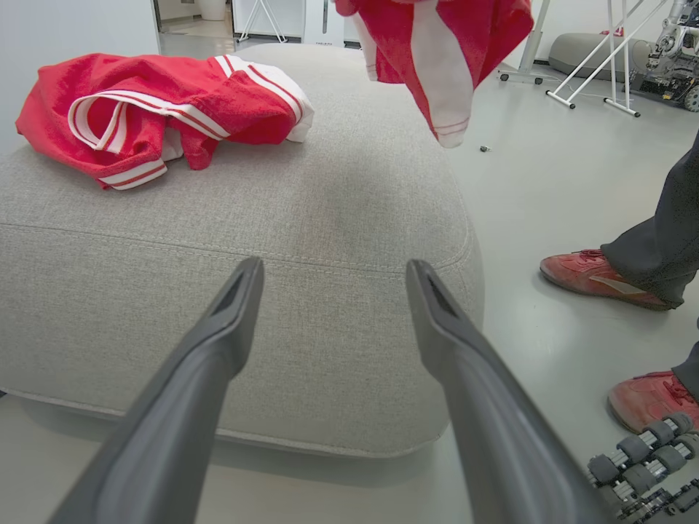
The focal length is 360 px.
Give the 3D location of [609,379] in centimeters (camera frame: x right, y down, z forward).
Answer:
(44.1, 20.0, 63.0)

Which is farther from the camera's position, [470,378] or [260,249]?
[260,249]

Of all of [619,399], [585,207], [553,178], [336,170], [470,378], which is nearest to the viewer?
[470,378]

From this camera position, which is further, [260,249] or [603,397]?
[603,397]

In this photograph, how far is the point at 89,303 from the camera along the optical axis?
10.75 inches

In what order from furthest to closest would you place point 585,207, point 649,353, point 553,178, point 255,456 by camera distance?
point 553,178
point 585,207
point 649,353
point 255,456

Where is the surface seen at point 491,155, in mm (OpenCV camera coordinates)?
(556, -421, 1430)

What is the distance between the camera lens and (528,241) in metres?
0.964

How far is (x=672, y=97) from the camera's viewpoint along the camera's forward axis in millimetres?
2564

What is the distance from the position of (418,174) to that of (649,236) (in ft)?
2.117

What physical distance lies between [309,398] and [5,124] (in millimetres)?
773

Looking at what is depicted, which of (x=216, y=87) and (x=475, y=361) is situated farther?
(x=216, y=87)

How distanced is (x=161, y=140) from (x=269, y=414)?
26.1cm

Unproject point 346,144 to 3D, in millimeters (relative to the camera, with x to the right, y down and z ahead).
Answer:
(-3, -126, 381)

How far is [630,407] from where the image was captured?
55.3cm

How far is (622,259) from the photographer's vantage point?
77.1 centimetres

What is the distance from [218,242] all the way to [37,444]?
1.376ft

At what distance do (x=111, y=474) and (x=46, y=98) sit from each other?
372 mm

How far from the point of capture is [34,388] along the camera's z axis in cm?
34.9

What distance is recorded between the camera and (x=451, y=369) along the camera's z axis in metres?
0.080

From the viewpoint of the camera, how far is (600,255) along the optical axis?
0.819 meters

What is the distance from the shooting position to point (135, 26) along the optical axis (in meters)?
0.960

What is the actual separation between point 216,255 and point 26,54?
2.470 feet
